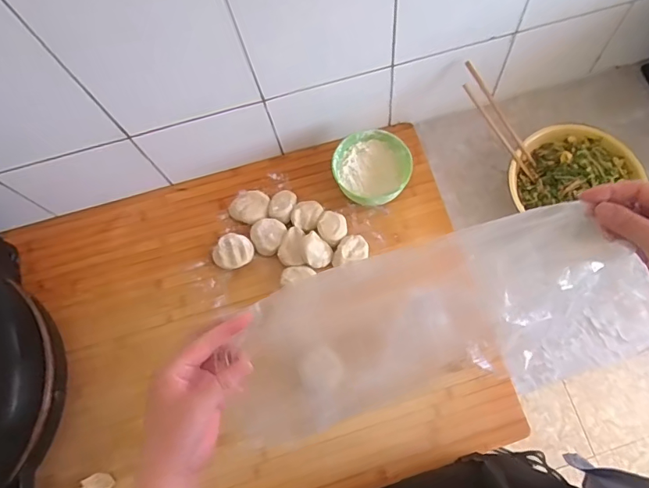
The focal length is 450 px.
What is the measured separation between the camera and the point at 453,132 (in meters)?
0.826

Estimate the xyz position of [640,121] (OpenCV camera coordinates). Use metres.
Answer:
(0.591, -0.228, 0.792)

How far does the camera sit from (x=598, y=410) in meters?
1.305

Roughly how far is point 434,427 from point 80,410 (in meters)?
0.524

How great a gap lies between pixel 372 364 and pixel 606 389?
110.7 centimetres

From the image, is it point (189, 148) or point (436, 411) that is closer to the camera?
point (436, 411)

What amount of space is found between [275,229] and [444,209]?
0.288 metres

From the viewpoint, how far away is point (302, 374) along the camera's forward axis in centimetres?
66.8

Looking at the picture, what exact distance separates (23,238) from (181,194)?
27.4 cm

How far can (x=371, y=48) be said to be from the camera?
67.4 cm

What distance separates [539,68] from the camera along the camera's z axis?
0.801 m

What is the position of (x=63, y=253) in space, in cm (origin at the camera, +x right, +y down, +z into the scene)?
(-43.5, 1.9, 80.3)

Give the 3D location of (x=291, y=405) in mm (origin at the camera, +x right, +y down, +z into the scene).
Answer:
(-47, 241, 660)

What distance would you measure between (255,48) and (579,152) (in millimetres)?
541

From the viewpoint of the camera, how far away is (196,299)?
736 mm

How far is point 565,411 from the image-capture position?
1.293 metres

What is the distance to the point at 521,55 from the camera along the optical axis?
795 millimetres

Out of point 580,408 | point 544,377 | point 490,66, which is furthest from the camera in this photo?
point 580,408

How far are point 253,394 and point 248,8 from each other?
533mm

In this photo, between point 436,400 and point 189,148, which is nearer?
point 436,400

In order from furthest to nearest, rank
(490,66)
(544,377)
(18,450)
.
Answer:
1. (490,66)
2. (544,377)
3. (18,450)

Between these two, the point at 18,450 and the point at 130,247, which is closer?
the point at 18,450

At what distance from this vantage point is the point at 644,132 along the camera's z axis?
0.779 meters
